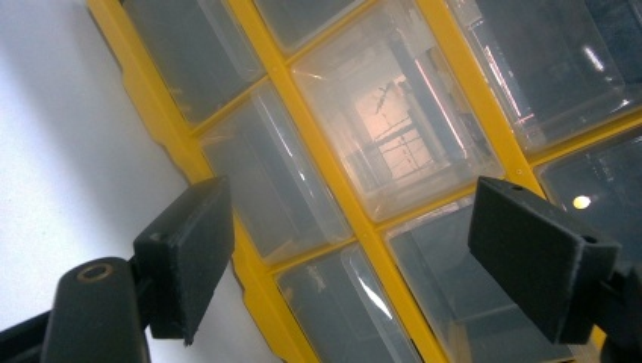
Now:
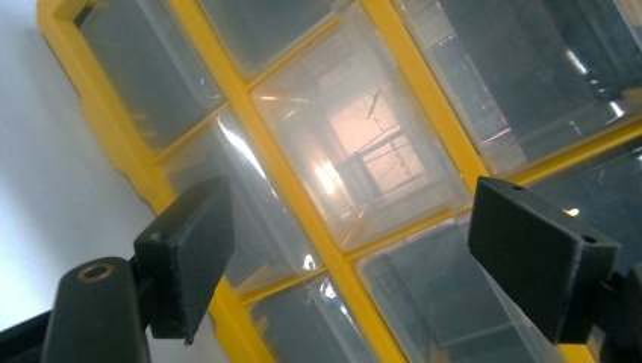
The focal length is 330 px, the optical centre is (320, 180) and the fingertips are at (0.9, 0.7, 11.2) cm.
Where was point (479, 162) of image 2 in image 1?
[513, 139]
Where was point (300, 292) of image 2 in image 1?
[330, 261]
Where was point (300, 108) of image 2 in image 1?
[332, 87]
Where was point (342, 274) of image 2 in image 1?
[372, 244]
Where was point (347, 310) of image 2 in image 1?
[376, 281]
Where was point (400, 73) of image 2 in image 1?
[435, 52]
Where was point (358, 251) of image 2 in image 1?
[387, 222]
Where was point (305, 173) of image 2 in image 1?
[339, 148]
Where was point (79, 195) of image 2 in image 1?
[122, 162]
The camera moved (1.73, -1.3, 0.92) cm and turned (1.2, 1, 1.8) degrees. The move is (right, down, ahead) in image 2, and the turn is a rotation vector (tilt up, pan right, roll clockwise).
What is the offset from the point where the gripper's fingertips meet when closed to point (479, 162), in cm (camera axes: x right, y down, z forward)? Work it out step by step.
Match in image 1: (513, 139)
Lens distortion: small
With the camera's turn undone = (513, 139) rotated by (-1.2, -1, -1.8) degrees = (504, 141)
Parallax in x = 504 - 479 = 25 px
Pixels from centre = 504 - 320 = 184 px
Depth = (focal length · move right - pixels from centre · move ahead) / parallax = (330 · 1.73 - 184 · 0.92) / 25 = (570.9 - 169.28) / 25 = 401.62 / 25 = 16.1 cm
Right of the camera = (x - centre x) · depth / focal length = (479 - 320) · 16.1 / 330 = 7.8 cm
Down from the camera = (y - centre y) · depth / focal length = (162 - 180) · 16.1 / 330 = -0.9 cm
Offset = (right, down, depth) - fingertips = (7.8, -0.9, 16.1) - (0.9, 0.7, 11.2) = (6.9, -1.6, 4.9) cm
Is that point where the fingertips would close? no
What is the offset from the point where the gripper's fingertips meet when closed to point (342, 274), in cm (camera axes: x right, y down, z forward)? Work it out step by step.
Match in image 1: (372, 244)
Lens distortion: small
With the camera's turn undone = (372, 244) rotated by (-1.2, -1, -1.8) degrees = (368, 249)
Parallax in x = 368 - 342 = 26 px
Pixels from centre = 368 - 320 = 48 px
Depth = (focal length · move right - pixels from centre · move ahead) / parallax = (330 · 1.73 - 48 · 0.92) / 26 = (570.9 - 44.16) / 26 = 526.74 / 26 = 20.3 cm
Right of the camera = (x - centre x) · depth / focal length = (342 - 320) · 20.3 / 330 = 1.4 cm
Down from the camera = (y - centre y) · depth / focal length = (274 - 180) · 20.3 / 330 = 5.8 cm
Offset = (right, down, depth) - fingertips = (1.4, 5.8, 20.3) - (0.9, 0.7, 11.2) = (0.5, 5.1, 9.1) cm
Is that point where the fingertips would close? no
